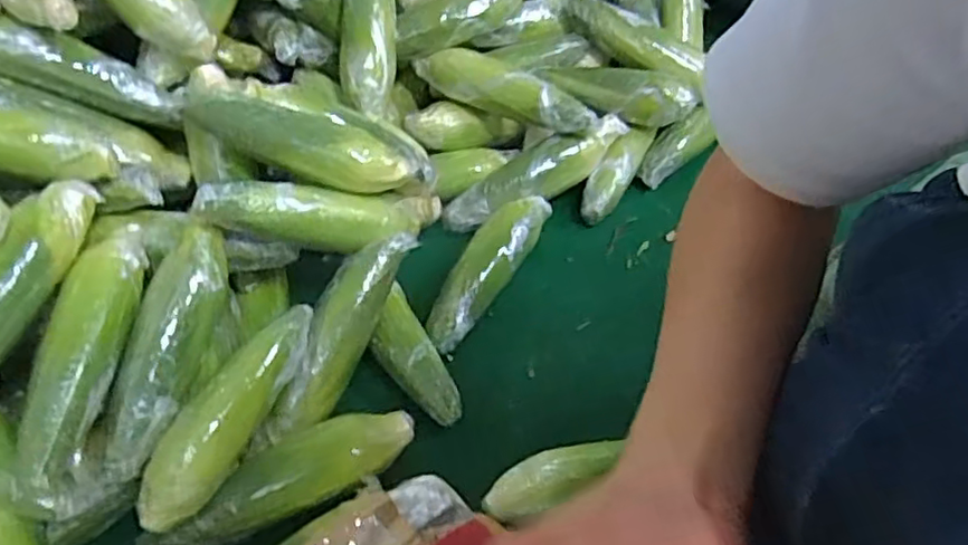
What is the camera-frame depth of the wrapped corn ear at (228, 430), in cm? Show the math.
Edge pixels: (300, 305), (146, 530)
Real size across the line of sight ≈ 23.9 cm
Size in the image = √((300 − 146)² + (530 − 305)²) = 273 px
Focal length ≈ 710 px
Depth = focal length × real size ÷ size in the image = 710 × 23.9 ÷ 273 = 62.2 cm
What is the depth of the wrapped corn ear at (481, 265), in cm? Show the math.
Edge pixels: (541, 196), (435, 346)
Real size across the line of sight ≈ 20.5 cm
Size in the image = √((541 − 435)² + (346 − 196)²) = 184 px
Depth = focal length × real size ÷ size in the image = 710 × 20.5 ÷ 184 = 79.1 cm
